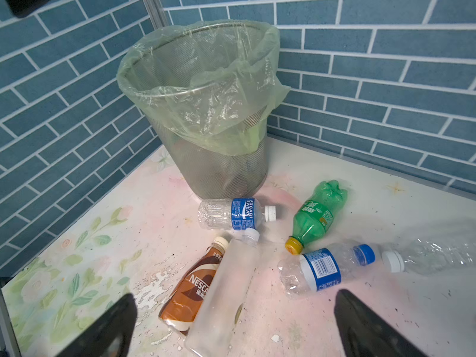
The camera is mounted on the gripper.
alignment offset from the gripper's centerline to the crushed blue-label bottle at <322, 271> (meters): right by 0.143, then down by 0.165
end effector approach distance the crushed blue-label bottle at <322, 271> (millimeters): 164
